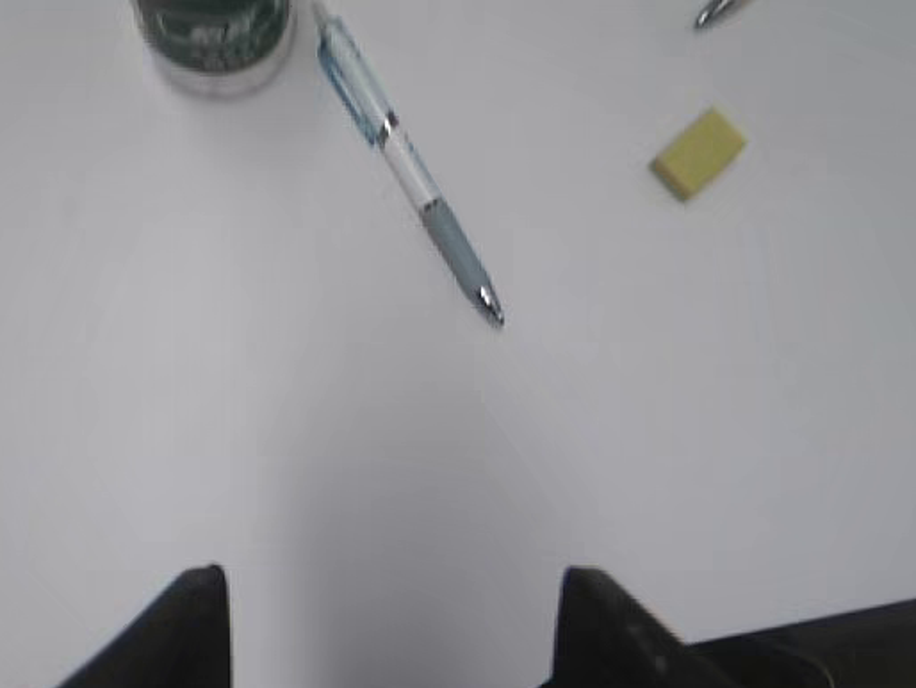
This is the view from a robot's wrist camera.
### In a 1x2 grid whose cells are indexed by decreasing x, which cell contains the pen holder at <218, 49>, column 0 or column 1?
column 1

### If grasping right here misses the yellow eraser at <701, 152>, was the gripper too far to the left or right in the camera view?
left

